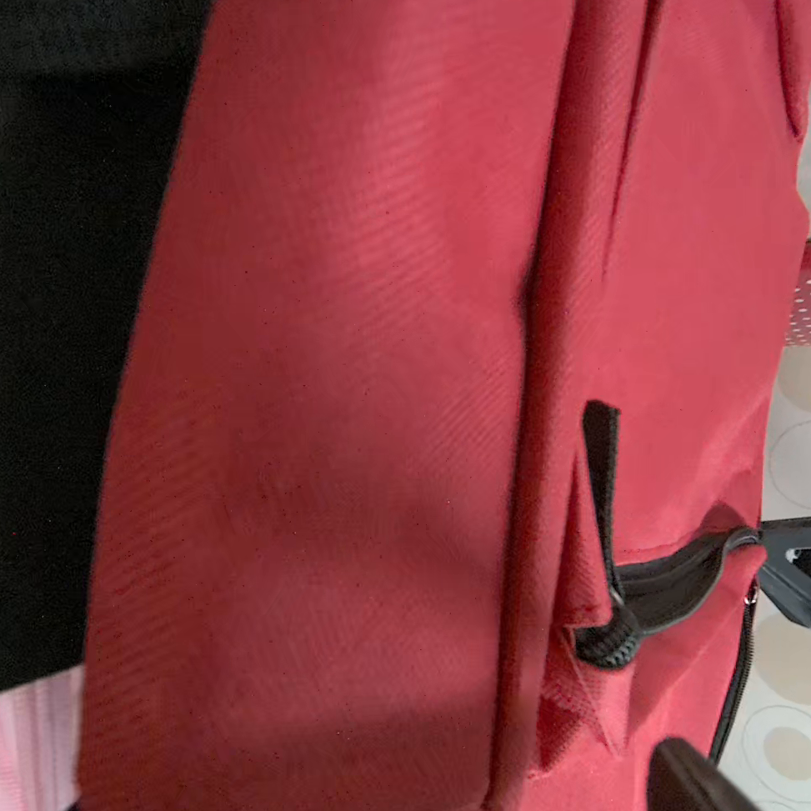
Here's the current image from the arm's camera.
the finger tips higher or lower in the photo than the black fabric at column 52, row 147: Lower
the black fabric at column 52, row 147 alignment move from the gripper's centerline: Left 4 cm / up 9 cm
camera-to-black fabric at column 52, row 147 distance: 7 cm
